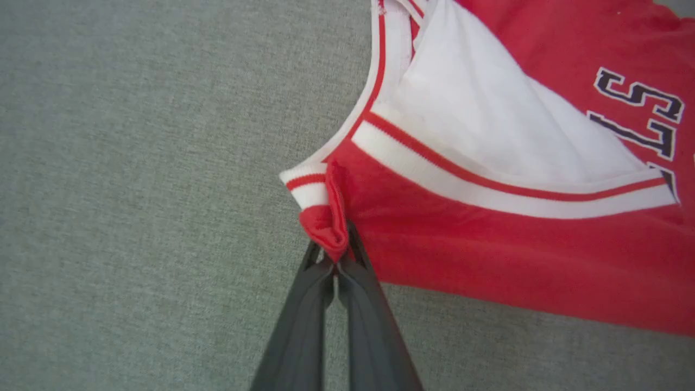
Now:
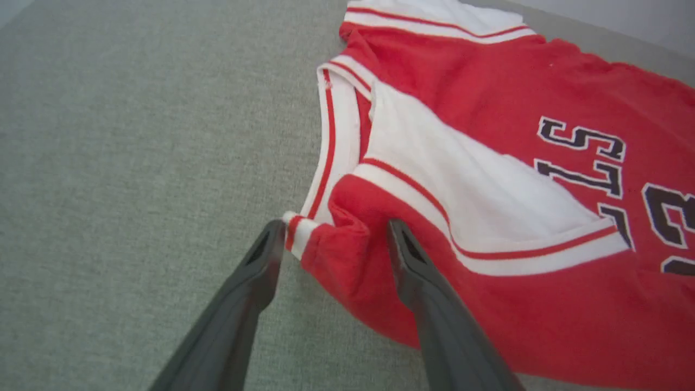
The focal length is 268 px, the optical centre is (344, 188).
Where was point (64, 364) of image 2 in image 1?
[109, 292]
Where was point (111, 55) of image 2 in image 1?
out of view
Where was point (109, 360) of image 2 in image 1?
[153, 291]
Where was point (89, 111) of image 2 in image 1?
[125, 42]
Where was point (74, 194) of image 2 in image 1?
[114, 128]
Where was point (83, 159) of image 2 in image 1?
[121, 92]
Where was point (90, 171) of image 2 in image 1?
[129, 106]
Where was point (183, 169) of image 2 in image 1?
[224, 109]
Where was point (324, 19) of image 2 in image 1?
out of view
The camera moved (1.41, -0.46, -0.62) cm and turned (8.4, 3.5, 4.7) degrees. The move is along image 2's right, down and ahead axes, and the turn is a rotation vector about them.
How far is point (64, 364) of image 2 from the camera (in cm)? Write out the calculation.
In image 1: (109, 292)
Lens distortion: too large to triangulate
Depth ≈ 11.0 cm
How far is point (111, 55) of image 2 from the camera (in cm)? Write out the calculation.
In image 1: out of view, so can't triangulate
Depth ≈ 17.7 cm
